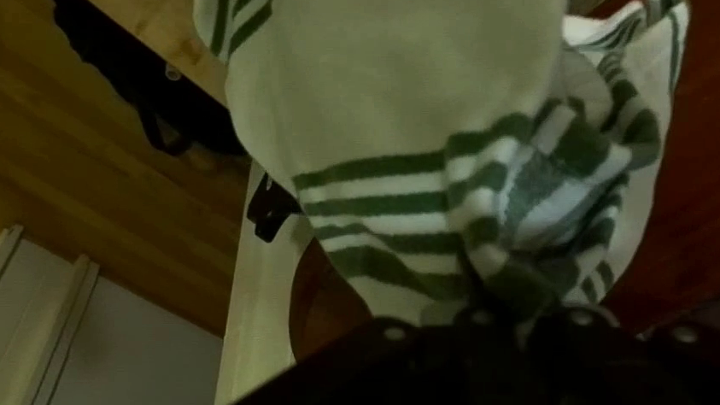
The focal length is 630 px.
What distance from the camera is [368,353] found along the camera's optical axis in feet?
0.368

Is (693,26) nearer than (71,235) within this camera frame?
Yes

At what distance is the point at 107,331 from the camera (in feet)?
5.653

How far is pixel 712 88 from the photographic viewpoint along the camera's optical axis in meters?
0.392

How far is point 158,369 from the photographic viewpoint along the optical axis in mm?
1776

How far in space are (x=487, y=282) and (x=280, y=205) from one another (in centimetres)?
42.7

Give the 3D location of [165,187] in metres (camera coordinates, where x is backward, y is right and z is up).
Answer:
(-1.676, -0.514, 0.038)

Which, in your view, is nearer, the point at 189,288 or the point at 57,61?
the point at 57,61

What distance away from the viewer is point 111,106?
1.527 m

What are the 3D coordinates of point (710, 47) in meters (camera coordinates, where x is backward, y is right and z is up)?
(-0.381, 0.214, 0.095)

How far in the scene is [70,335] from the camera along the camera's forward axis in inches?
64.07

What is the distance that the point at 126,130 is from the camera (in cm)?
156.7

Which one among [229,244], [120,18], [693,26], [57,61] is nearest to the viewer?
[693,26]

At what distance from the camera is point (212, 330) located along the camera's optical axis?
203.5 centimetres

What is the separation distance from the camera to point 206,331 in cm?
201.2

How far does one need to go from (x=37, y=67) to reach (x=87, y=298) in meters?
0.631

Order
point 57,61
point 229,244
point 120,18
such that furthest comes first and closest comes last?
point 229,244 > point 57,61 > point 120,18

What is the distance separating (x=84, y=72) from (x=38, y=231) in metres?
0.520

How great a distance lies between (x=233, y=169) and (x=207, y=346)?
0.649 m

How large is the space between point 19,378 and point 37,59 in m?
0.734

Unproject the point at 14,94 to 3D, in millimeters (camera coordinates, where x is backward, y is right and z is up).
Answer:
(-1495, -802, 250)

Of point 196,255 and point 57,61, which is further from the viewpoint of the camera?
point 196,255

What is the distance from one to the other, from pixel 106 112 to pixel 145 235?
0.387 meters
